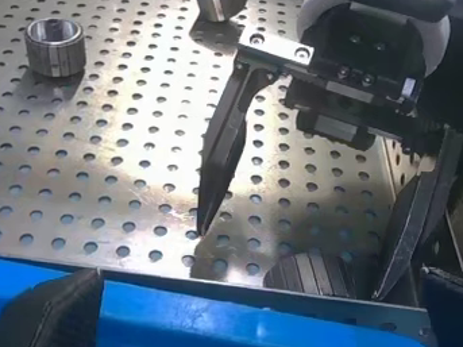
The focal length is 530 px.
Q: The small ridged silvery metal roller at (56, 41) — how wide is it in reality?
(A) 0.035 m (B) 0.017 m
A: A
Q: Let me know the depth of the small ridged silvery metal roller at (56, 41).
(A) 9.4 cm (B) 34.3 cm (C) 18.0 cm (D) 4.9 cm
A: B
